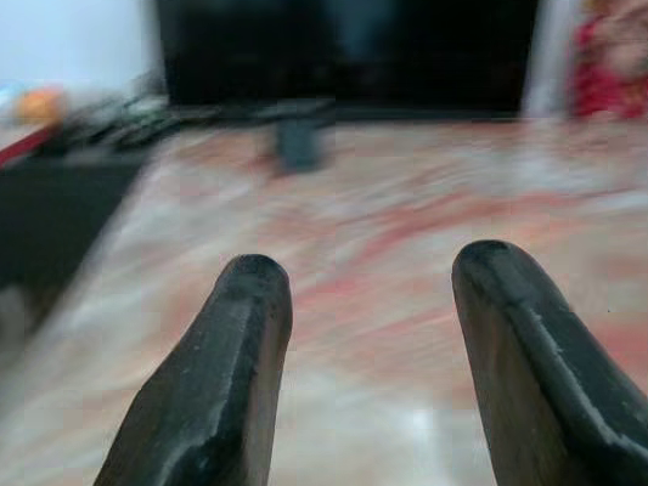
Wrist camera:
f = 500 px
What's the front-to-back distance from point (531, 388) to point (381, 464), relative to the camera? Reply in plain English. With point (531, 388) set to zero depth, point (381, 464) sits at 171 mm.
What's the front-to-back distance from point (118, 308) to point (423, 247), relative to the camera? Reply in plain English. With point (118, 308) set to zero depth, point (423, 247) sits at 70 mm.
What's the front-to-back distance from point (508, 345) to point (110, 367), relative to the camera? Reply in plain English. With point (508, 345) set to zero depth, point (110, 367) sits at 247 mm.
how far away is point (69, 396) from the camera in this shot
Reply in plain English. Point (69, 396) sits 295 mm from the camera.
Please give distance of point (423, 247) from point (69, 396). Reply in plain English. In the real scene, point (423, 247) and point (69, 396) are separated by 307 mm, point to point.
